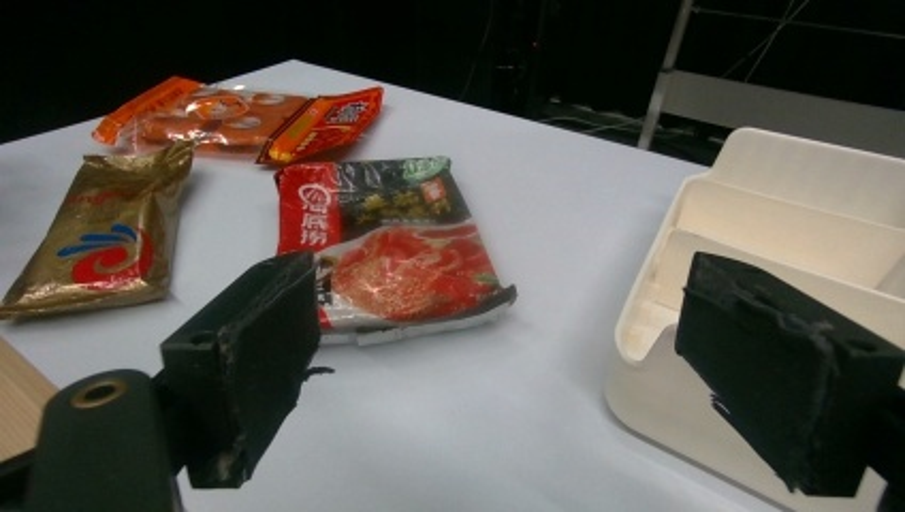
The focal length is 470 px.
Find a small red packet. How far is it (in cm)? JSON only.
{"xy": [325, 120], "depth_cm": 52.2}
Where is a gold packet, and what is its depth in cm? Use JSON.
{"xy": [101, 227], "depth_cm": 31.6}
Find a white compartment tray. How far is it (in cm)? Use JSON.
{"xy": [792, 244], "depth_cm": 31.3}
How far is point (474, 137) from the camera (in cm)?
52.0
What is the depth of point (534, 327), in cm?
29.6
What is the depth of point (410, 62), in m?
1.55
